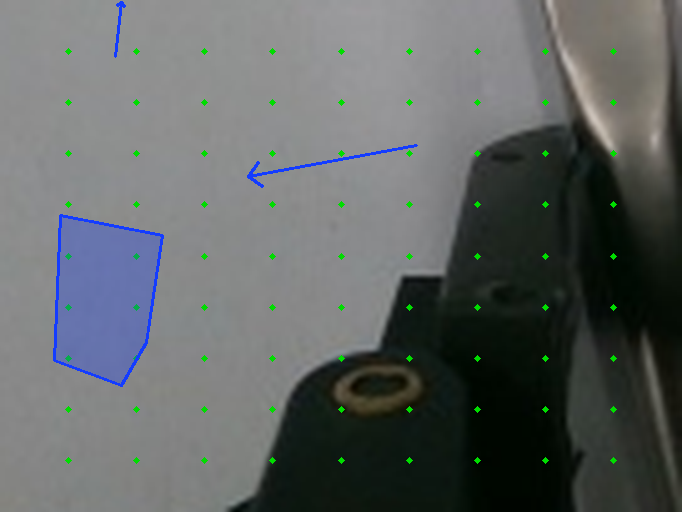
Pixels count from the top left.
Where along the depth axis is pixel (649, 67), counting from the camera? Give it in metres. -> about 0.089 meters
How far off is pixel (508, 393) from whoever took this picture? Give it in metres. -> about 0.070 meters
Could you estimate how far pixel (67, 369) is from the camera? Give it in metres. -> about 0.118 meters
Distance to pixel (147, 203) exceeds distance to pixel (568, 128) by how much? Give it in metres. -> about 0.024 meters
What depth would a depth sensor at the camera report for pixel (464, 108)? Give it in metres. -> about 0.108 meters
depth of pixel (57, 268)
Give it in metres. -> about 0.116 meters
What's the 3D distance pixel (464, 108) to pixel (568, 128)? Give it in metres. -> about 0.020 meters
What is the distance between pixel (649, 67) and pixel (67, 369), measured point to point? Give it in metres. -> about 0.065 meters
